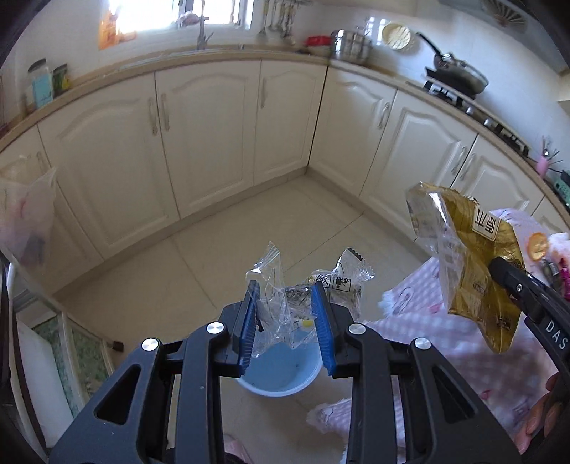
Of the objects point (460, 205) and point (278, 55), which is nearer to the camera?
point (460, 205)

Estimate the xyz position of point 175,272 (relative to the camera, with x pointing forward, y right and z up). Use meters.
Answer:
(0.855, -0.469, -0.173)

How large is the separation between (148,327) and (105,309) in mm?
247

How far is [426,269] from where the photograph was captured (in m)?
0.40

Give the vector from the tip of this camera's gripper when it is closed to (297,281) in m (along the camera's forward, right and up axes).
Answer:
(0.780, 0.052, -0.171)

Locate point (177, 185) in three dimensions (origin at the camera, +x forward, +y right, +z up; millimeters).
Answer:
(831, -451, 199)

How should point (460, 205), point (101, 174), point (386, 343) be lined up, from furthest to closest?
1. point (101, 174)
2. point (460, 205)
3. point (386, 343)

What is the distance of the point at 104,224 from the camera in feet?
2.17

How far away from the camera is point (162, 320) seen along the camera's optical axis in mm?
710

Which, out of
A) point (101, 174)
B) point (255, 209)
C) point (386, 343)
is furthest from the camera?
point (255, 209)

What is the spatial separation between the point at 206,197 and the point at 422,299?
95.4 cm

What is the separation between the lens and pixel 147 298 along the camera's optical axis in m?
0.75

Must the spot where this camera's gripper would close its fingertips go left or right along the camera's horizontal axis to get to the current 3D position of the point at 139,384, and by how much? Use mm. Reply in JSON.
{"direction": "left", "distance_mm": 42}

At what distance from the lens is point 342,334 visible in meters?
0.07

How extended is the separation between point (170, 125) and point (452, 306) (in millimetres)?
847

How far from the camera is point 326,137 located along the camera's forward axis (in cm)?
118.4

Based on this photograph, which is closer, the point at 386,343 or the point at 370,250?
the point at 386,343

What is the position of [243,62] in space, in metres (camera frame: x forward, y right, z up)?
(0.642, -0.157, 0.643)

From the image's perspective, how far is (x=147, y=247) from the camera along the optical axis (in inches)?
35.53

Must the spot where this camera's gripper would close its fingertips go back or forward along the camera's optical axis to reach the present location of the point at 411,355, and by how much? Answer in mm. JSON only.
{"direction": "back", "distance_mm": 72}

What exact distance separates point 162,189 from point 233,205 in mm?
439

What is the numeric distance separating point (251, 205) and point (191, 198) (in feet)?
1.15

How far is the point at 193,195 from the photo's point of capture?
0.93 m

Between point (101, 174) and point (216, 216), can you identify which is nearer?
point (101, 174)

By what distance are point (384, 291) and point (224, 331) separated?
1003 mm

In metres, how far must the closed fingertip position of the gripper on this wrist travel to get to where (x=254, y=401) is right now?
0.69

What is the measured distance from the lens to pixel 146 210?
79.1 centimetres
